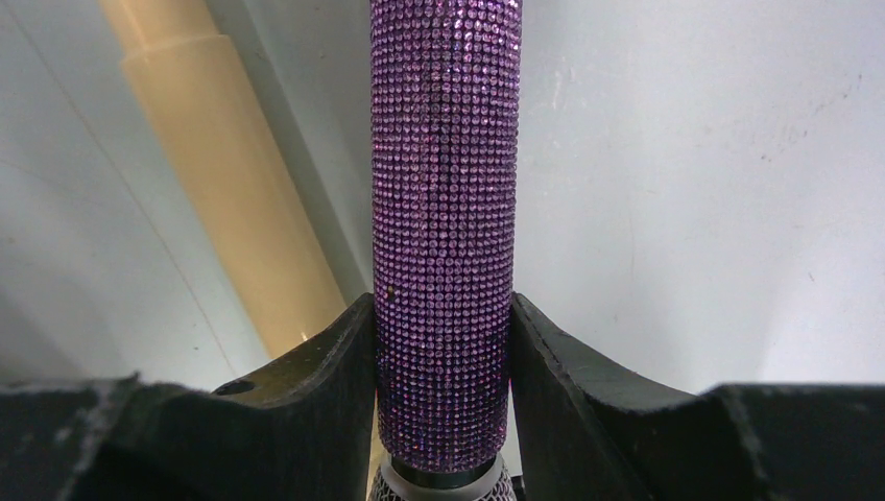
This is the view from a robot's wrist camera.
How long is a straight line from the fingertips to the purple glitter microphone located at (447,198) (millimeters)? Return JSON.
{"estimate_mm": 51}
